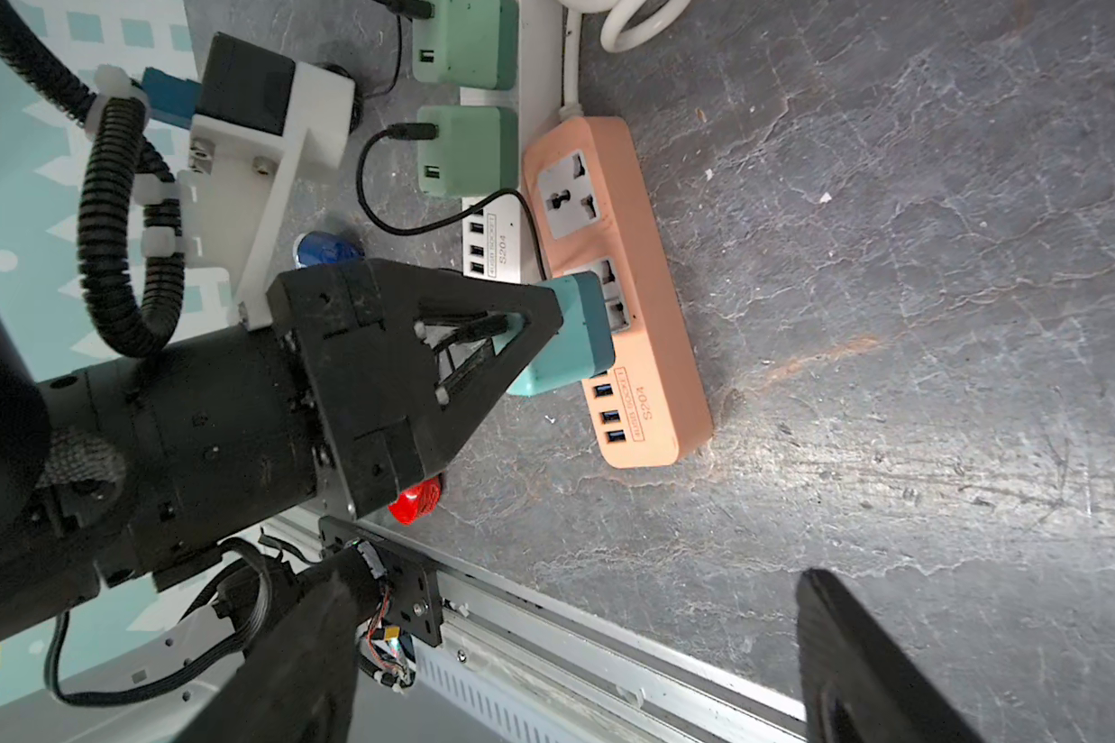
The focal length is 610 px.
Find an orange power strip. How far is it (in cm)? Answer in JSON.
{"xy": [585, 188], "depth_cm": 29.1}
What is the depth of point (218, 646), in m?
0.42
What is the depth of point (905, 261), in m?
0.23
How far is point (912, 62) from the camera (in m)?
0.22
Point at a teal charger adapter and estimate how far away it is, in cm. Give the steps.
Pixel: (465, 41)
Edge pixels: (412, 35), (517, 38)
Apparent size = sqrt((517 - 412)^2 + (38 - 35)^2) = 105 px
Physical size: about 5.0 cm
Distance = focal length * physical size / apparent size = 610 * 5.0 / 105 = 29.0 cm
